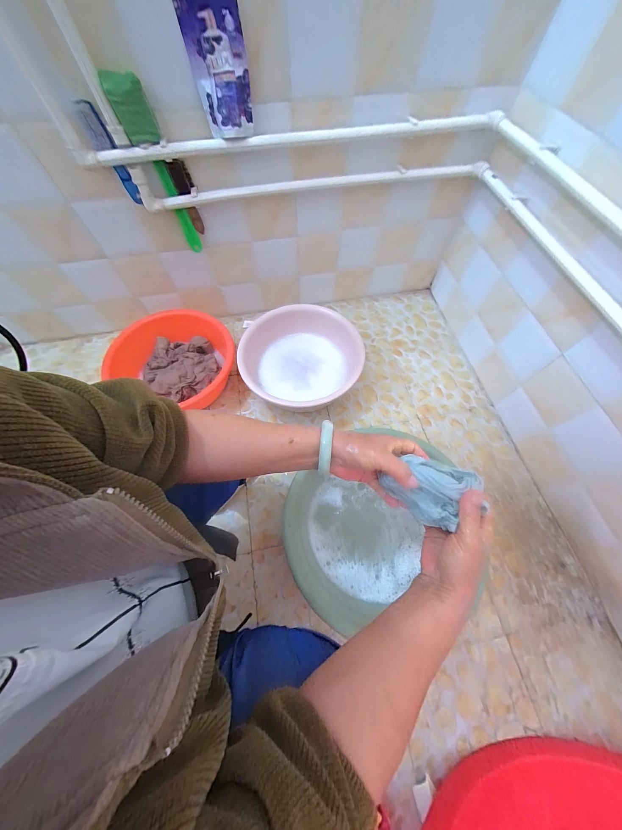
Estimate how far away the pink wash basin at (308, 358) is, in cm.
93.0
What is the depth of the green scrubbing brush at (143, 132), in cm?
68.7
